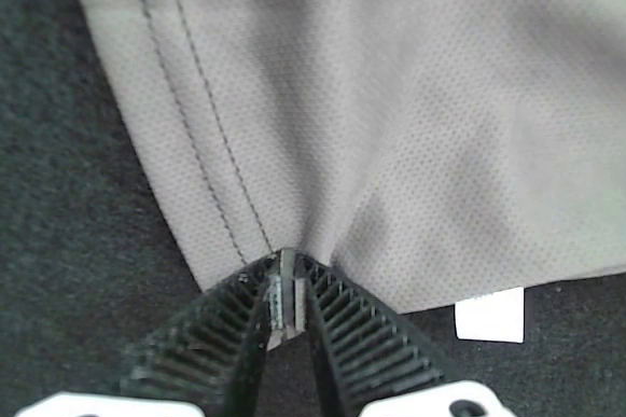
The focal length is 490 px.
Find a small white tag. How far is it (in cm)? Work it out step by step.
Pixel: (494, 316)
Opposite edges: (455, 315), (523, 315)
Apparent span = 523 - 455 = 68 px
Real span ≈ 2.6 cm
Distance from the camera = focal length · real span / apparent span = 490 · 2.6 / 68 = 18.7 cm
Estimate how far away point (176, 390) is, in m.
0.09
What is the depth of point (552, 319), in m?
0.18
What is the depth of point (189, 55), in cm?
14.2
